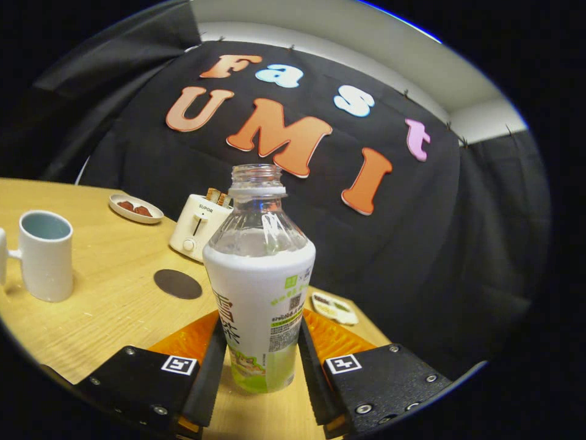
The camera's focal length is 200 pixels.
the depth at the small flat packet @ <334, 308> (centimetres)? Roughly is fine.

That's 50 centimetres.

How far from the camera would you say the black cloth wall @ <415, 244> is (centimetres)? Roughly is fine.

That's 76 centimetres.

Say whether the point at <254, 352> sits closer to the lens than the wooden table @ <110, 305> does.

Yep.

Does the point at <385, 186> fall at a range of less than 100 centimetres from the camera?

Yep.

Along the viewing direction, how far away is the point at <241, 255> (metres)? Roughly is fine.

About 0.08 metres from the camera.

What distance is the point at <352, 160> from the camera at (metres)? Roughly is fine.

Estimated at 0.73 metres.

